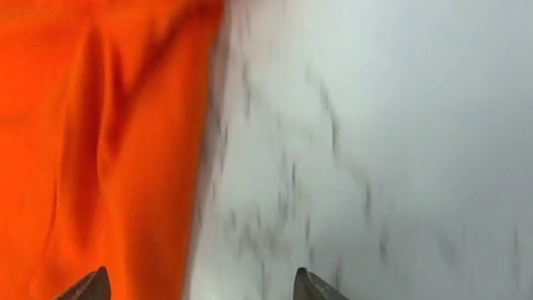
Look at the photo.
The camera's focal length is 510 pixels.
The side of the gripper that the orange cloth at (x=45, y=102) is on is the left.
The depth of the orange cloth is 20.1 cm.
